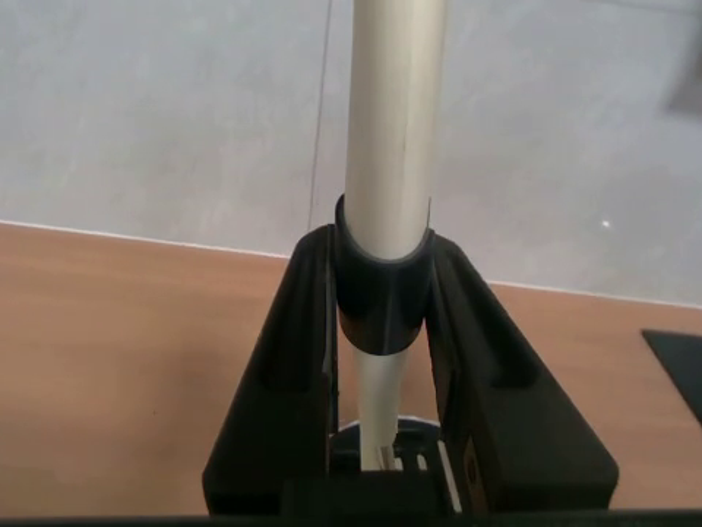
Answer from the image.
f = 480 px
1. What is the depth value of the grey tiled wall at pixel (97,101)? No need to be exact. Reply in plain English.
Close to 26 in.
2. depth from camera for the light wooden countertop at pixel (54,352)
No need to be exact. Reply in plain English.
I'd say 21 in.
3. Does the surface at (282,62) appear closer to the camera than the surface at (9,207) in this picture? Yes or no?
Yes.
4. How far does the surface at (88,75) lie from the point of view of this shot? No need to be exact. Reply in plain English.
The depth is 25 in.
5. Who's farther from the camera here, the surface at (269,246) or the surface at (114,372)? Reply in plain English.
The surface at (269,246), by depth.
